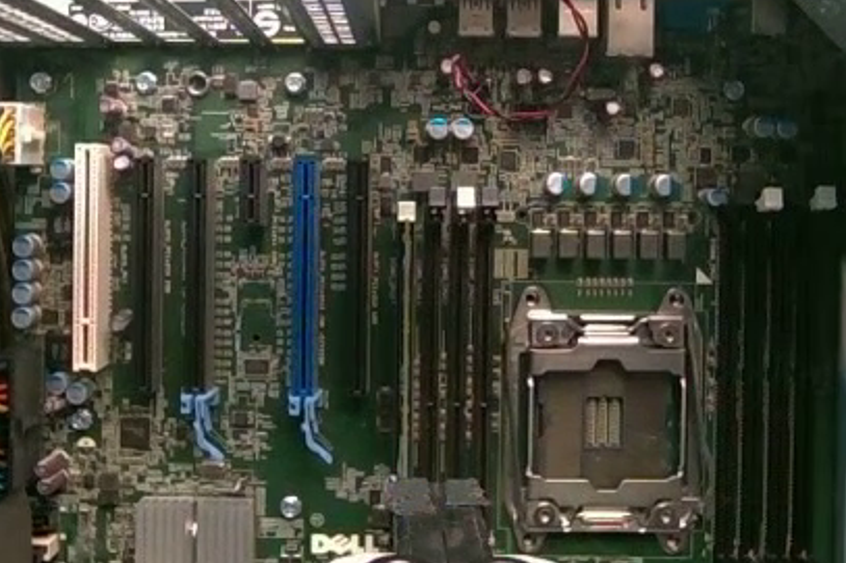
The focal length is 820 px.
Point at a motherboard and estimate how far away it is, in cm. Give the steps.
Pixel: (316, 285)
Opposite edges: (17, 327), (826, 312)
Size in pixels = √((826 − 17)² + (327 − 312)²) = 809 px
Physical size ≈ 31.4 cm
Distance = focal length × physical size ÷ size in pixels = 820 × 31.4 ÷ 809 = 31.8 cm
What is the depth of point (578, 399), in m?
0.316
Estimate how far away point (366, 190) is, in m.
0.312
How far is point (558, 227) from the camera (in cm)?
31.8
